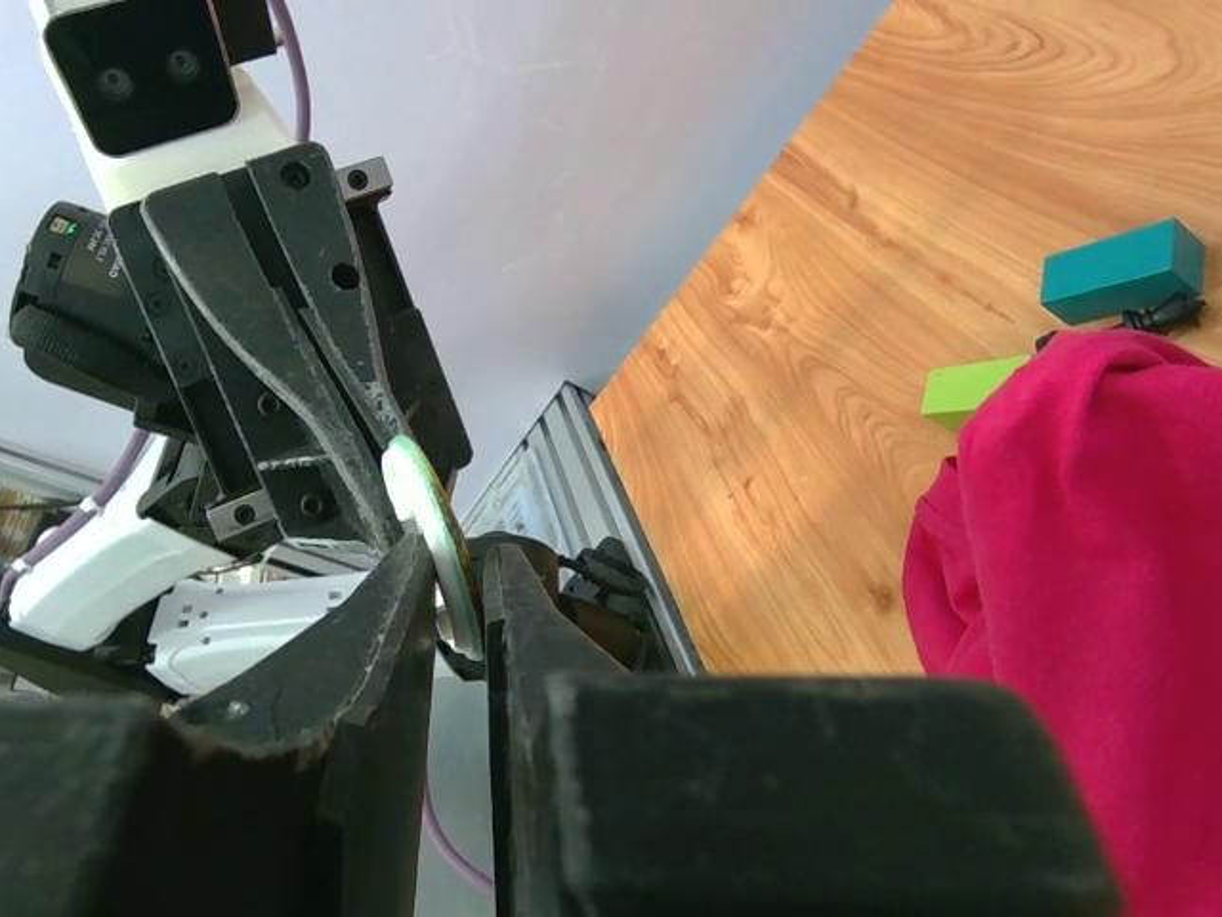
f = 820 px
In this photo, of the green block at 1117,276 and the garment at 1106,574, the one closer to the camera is the garment.
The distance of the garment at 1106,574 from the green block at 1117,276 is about 8 inches.
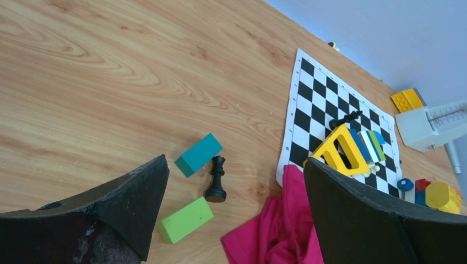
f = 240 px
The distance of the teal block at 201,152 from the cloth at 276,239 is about 5 inches.
